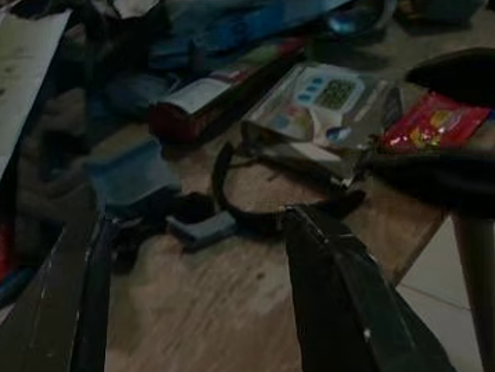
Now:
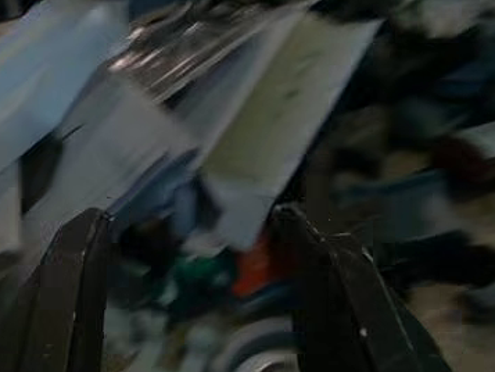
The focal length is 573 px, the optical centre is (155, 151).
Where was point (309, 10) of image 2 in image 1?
[11, 11]
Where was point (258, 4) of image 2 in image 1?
out of view
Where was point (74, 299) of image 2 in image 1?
on the gripper
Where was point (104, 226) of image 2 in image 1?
on the gripper
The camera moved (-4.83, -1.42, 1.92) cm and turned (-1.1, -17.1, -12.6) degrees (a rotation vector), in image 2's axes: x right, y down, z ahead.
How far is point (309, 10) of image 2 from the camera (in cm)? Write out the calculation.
Match in image 1: (11, 11)
Lens distortion: small
Corrected for the turn = (11, 11) rotated by (1.1, 17.1, 12.6) degrees = (218, -7)
Disparity in x = 218 - 309 = -91 px
Pixels from centre = 218 - 155 = 63 px
Depth = (focal length × move right - pixels from centre × move ahead) / disparity = (573 × (-4.83) - 63 × 1.92) / (-91) = (-2767.59 - 120.96) / (-91) = -2888.55 / (-91) = 31.7 cm
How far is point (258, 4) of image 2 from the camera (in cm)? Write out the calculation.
Match in image 1: out of view, so can't triangulate
Estimated depth ≈ 33.6 cm
